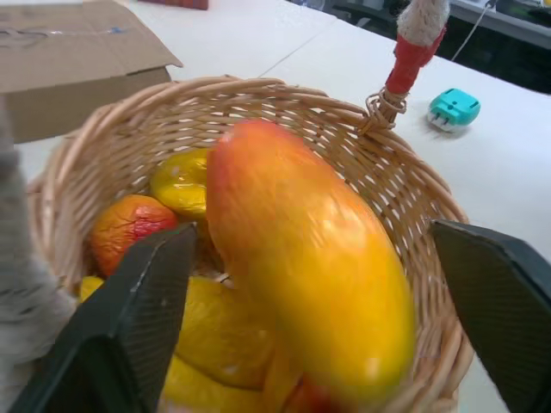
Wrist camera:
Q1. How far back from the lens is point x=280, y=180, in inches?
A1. 4.3in

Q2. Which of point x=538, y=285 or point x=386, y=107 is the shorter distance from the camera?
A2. point x=538, y=285

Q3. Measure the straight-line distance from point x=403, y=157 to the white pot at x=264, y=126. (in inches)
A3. white pot not found

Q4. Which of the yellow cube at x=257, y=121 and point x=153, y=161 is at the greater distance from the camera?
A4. not found

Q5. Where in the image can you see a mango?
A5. x=301, y=257

